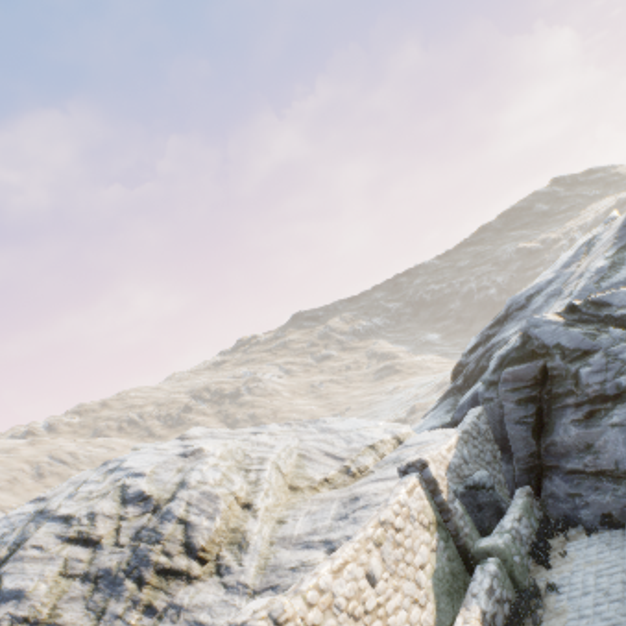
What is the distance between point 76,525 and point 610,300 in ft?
48.6

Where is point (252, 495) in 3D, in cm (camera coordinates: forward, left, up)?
(1602, 163, -517)

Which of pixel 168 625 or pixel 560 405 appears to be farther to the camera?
pixel 560 405

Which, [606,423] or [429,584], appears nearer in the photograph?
[429,584]

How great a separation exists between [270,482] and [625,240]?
1374cm

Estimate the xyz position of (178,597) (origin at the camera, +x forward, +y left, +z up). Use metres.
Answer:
(12.21, 2.85, -6.15)

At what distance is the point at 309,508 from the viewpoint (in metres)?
15.2

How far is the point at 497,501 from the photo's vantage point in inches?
518

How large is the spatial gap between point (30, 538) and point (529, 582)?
42.0ft

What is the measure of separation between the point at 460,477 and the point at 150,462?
10.8 metres

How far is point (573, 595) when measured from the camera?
9.48 meters

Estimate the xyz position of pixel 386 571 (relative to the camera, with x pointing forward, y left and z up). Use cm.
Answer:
(882, -119, -416)

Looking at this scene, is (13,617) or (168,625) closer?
(168,625)

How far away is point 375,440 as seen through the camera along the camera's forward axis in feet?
65.4

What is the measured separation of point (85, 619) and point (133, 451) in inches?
415

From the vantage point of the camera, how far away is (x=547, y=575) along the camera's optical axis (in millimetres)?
10736

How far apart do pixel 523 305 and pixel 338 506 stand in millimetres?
11974

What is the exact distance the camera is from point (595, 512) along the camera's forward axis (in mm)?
11860

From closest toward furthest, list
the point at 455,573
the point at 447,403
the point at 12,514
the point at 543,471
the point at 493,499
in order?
1. the point at 455,573
2. the point at 493,499
3. the point at 543,471
4. the point at 12,514
5. the point at 447,403

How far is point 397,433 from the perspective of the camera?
20.3 m

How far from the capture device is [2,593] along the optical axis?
13.3 metres

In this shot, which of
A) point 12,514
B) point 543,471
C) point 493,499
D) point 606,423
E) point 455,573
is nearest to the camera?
point 455,573

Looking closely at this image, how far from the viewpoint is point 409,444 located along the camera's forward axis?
18.3 metres
